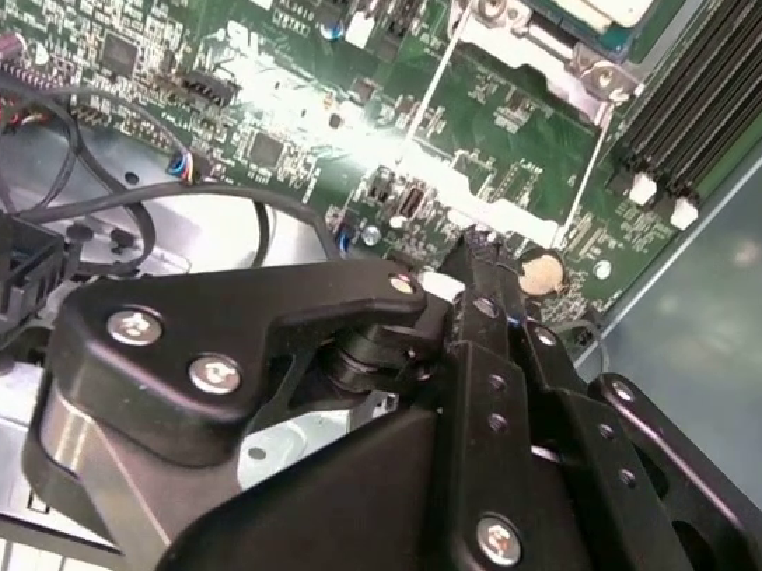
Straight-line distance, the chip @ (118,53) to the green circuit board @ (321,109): 0.07 meters.
